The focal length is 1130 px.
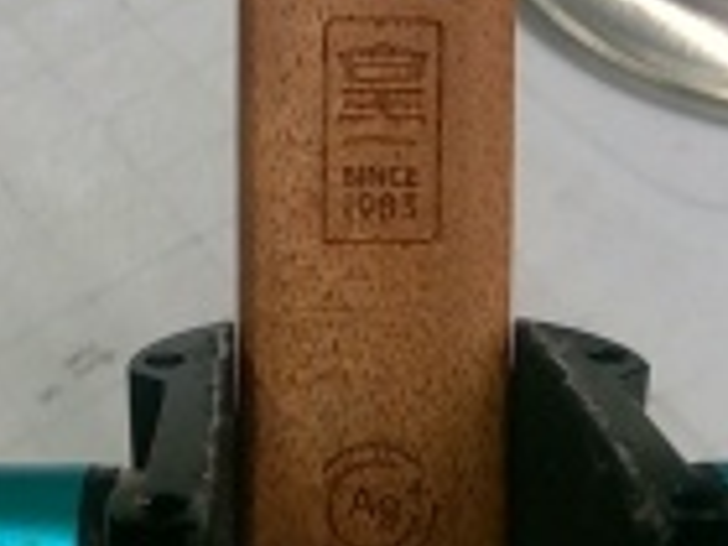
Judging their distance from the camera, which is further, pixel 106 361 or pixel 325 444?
pixel 106 361

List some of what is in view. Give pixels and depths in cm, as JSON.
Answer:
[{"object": "handle", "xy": [382, 403], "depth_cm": 8.9}]

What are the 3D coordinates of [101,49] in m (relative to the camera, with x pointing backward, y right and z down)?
(-0.251, -0.058, -0.049)

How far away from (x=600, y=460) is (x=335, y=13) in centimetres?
4.0

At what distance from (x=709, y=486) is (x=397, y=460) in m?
0.025

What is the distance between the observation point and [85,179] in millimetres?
229

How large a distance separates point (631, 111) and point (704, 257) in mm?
39

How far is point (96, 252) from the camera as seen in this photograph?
21.8cm

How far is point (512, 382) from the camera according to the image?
9.4cm

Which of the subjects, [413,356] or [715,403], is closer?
[413,356]

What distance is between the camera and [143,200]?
22.6 centimetres

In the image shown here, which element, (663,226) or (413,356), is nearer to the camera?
(413,356)

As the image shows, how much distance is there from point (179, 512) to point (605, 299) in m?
0.159

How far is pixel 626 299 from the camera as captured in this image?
0.218m

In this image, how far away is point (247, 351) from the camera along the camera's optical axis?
91 millimetres

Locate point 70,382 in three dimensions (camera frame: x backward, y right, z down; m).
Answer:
(-0.201, -0.053, 0.020)

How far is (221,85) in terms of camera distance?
0.246 m

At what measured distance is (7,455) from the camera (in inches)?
7.55
